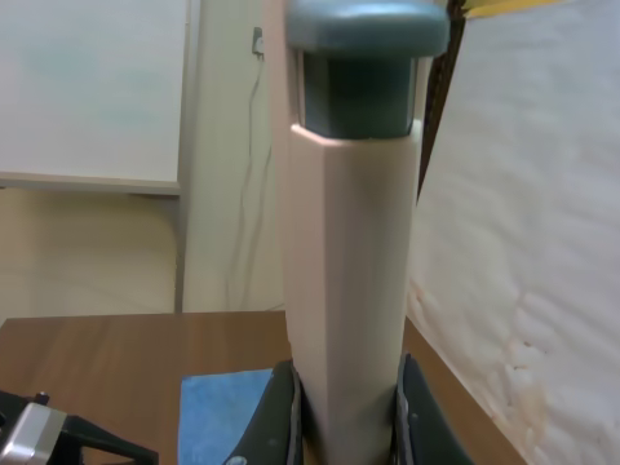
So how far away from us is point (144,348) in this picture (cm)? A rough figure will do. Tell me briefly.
Somewhere near 78cm.
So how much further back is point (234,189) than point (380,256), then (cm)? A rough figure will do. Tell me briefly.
It's 152cm farther away.
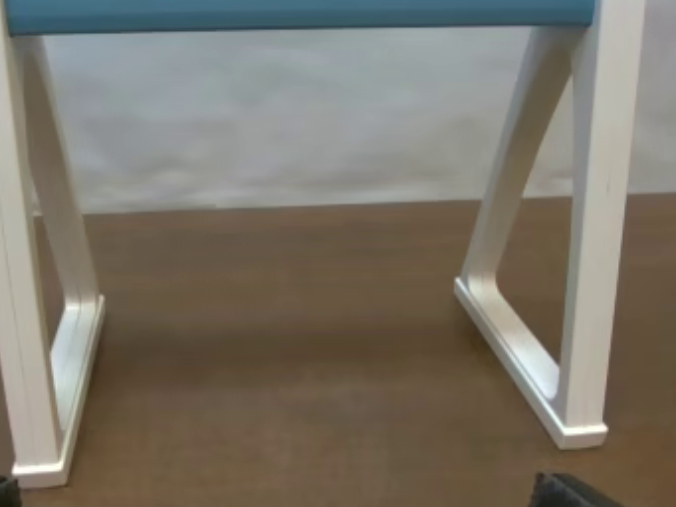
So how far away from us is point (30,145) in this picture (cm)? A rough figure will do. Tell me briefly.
Somewhere near 34cm.
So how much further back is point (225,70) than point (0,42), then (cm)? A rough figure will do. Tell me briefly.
It's 32cm farther away.
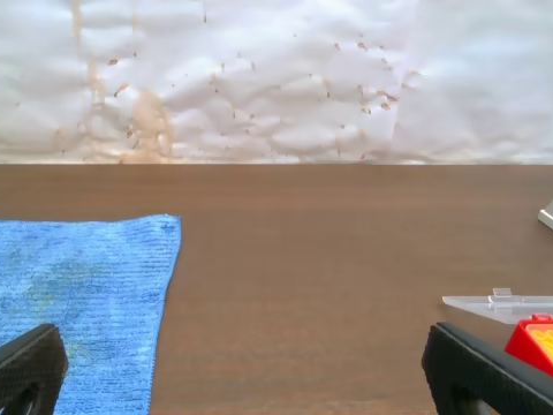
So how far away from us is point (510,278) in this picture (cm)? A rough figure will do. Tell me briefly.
Somewhere near 41cm.
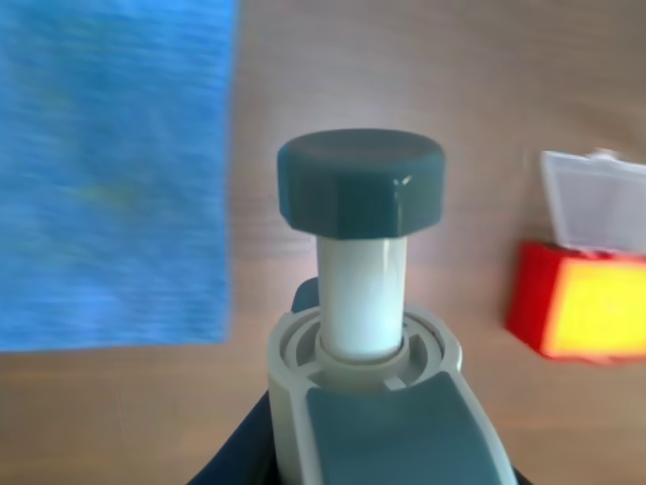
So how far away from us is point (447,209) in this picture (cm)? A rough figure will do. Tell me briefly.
Somewhere near 36cm.
